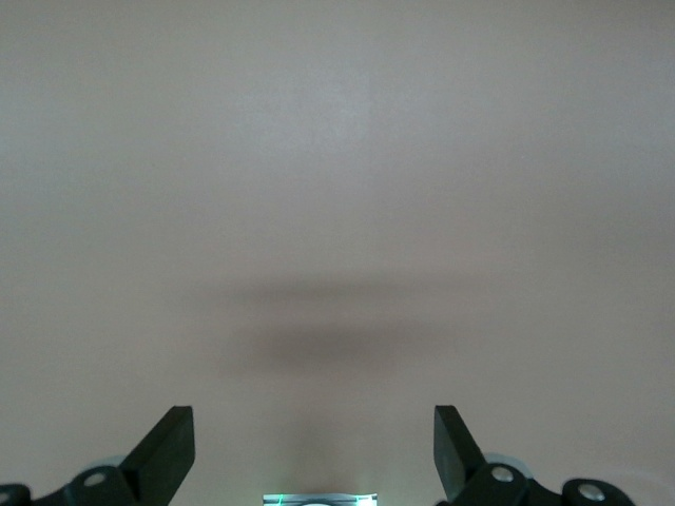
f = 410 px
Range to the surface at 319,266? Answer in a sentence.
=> The surface at 319,266 has a depth from the camera of 0.607m.
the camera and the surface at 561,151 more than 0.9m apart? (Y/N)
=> N.
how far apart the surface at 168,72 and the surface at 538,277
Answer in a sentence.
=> Measured in 3D, the distance from the surface at 168,72 to the surface at 538,277 is 0.605m.
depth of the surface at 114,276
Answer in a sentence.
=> The distance from the camera to the surface at 114,276 is 0.610m.
